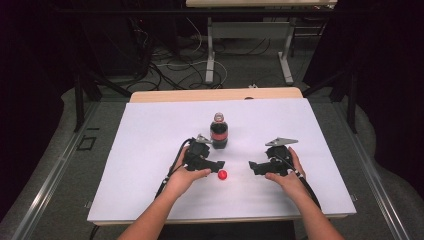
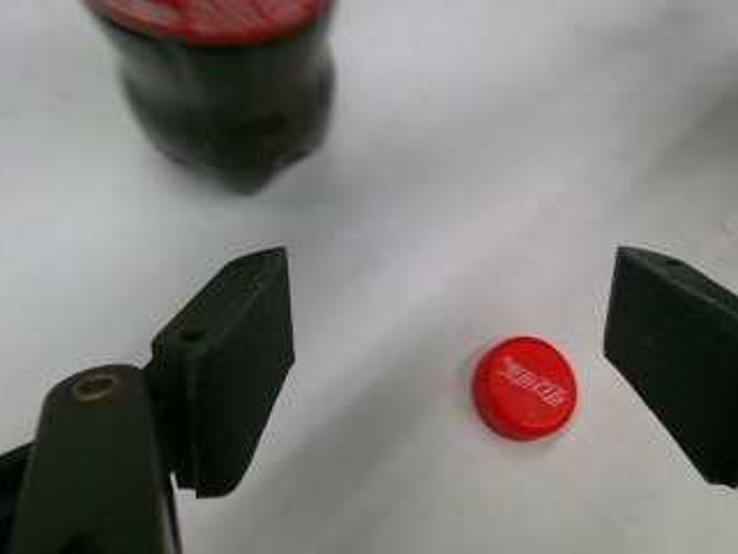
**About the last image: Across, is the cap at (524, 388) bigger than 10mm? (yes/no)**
yes

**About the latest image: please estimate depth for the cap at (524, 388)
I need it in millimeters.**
149

